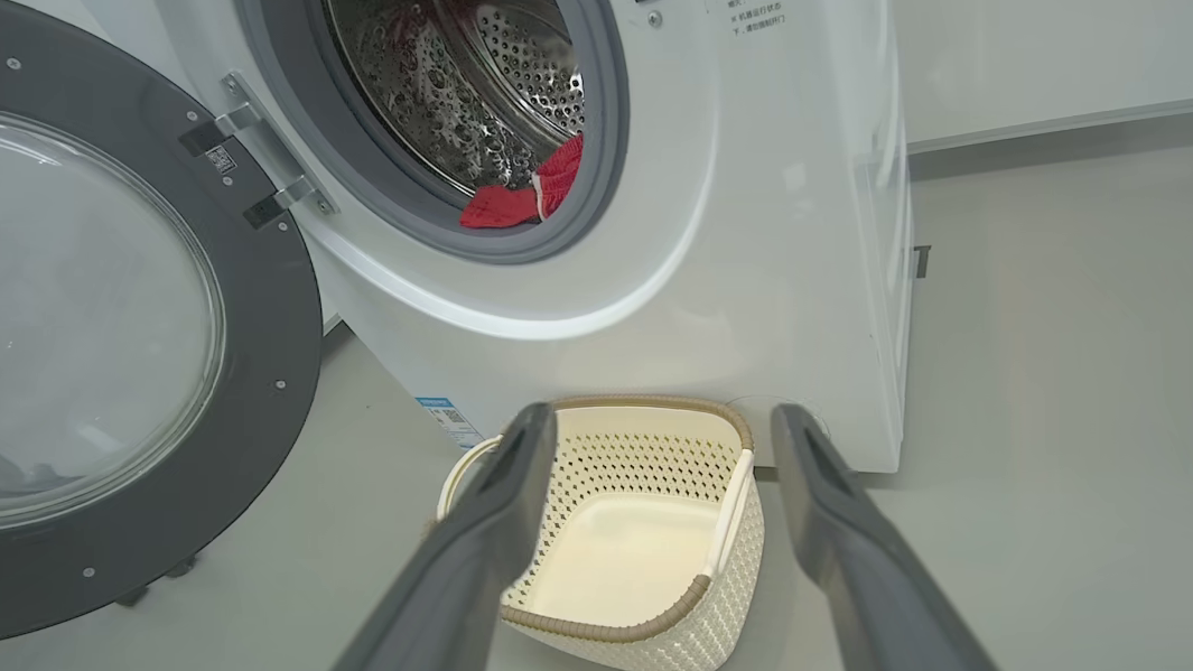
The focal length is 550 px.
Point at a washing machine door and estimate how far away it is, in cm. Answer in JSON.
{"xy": [261, 336], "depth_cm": 49.4}
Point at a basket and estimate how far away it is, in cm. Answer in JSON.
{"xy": [621, 630], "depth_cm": 39.7}
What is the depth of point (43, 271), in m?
0.38
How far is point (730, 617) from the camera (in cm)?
44.1
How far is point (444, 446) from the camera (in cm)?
89.3
